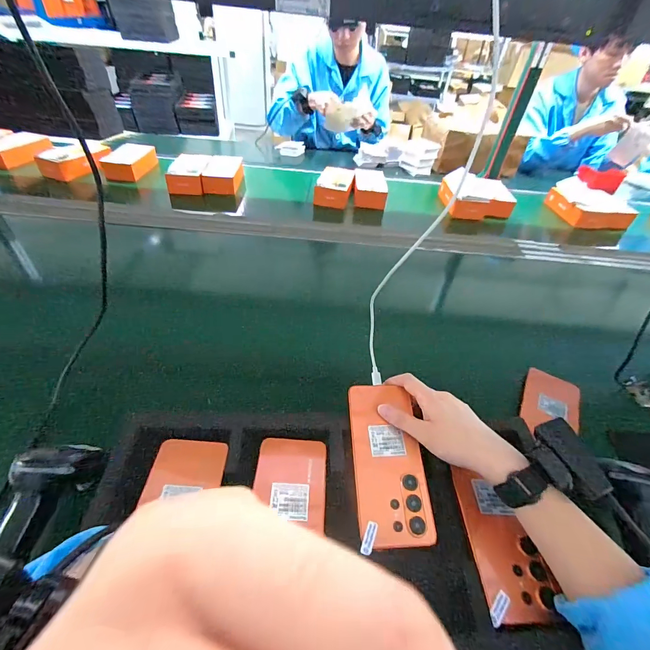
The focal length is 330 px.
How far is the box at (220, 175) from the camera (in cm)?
107.5
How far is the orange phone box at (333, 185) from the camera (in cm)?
107.2
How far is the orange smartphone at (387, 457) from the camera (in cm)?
37.4
